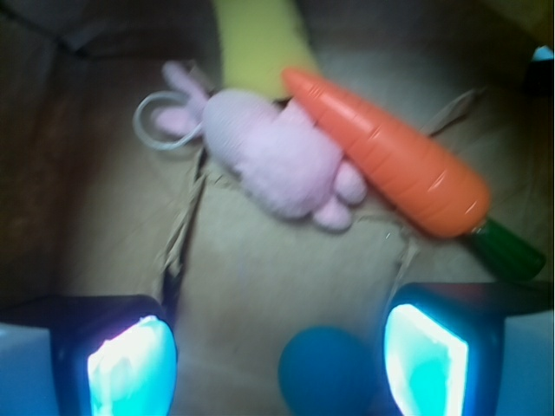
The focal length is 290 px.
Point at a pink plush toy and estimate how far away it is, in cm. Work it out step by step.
Pixel: (273, 159)
Opposite edges: (235, 173), (289, 104)
Size in the image = √((289 - 235)² + (173 - 104)²) = 88 px
True size ≈ 3.6 cm
Distance = focal length × true size / size in the image = 290 × 3.6 / 88 = 11.9 cm
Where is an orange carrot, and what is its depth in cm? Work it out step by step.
Pixel: (386, 165)
Opposite edges: (284, 69), (479, 224)
Size in the image = √((479 - 284)² + (224 - 69)²) = 249 px
True size ≈ 9.5 cm
Distance = focal length × true size / size in the image = 290 × 9.5 / 249 = 11.1 cm
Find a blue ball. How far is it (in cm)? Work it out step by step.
Pixel: (327, 371)
Opposite edges: (278, 371), (374, 371)
Size in the image = 374 - 278 = 96 px
True size ≈ 3.9 cm
Distance = focal length × true size / size in the image = 290 × 3.9 / 96 = 11.8 cm
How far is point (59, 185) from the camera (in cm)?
16.8
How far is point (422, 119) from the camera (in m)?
0.126
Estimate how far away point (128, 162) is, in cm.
15.9
